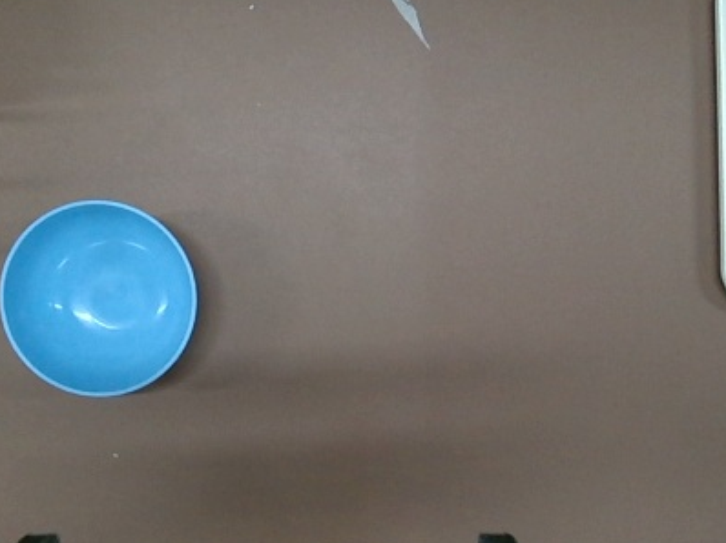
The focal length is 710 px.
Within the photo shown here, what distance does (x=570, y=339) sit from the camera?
54.8 cm

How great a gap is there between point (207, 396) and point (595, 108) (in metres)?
0.36

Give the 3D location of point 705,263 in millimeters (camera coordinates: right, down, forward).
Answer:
(260, -6, 554)

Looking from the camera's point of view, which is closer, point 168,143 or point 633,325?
point 168,143

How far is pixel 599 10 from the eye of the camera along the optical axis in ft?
1.78

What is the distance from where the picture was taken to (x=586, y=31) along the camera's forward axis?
0.54 m

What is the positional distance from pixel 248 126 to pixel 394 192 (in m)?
0.12

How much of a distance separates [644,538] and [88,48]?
565 mm

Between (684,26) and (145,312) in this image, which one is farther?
(684,26)

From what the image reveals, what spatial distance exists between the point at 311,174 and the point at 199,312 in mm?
133

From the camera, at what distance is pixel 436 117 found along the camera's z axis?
1.753ft

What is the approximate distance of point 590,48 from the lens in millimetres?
542

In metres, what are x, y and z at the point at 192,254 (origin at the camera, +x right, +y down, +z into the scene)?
(-0.128, -0.013, 0.523)

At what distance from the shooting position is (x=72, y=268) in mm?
495

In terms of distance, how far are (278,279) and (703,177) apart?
0.33 metres

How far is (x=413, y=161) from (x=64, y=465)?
35.0cm

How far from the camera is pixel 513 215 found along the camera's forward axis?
542 millimetres

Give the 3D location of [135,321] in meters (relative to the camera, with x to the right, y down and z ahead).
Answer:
(-0.167, 0.037, 0.508)

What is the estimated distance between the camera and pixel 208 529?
0.53m

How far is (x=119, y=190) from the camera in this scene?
517mm
